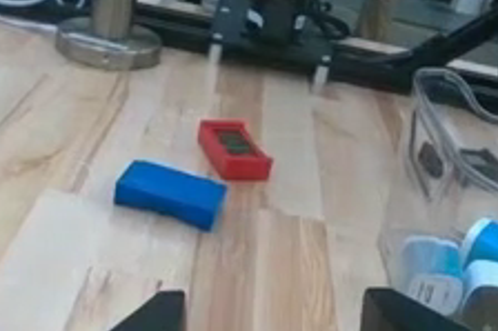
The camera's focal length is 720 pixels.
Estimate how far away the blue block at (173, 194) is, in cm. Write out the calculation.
Physical size ≈ 6.2 cm
Endpoints: (120, 178), (218, 208)
Size in pixels = √((218 - 120)² + (208 - 178)²) = 102 px
Distance from the camera = focal length · physical size / size in pixels = 720 · 6.2 / 102 = 43.8 cm
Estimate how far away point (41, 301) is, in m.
0.35
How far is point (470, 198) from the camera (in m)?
0.35
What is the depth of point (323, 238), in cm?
45.3
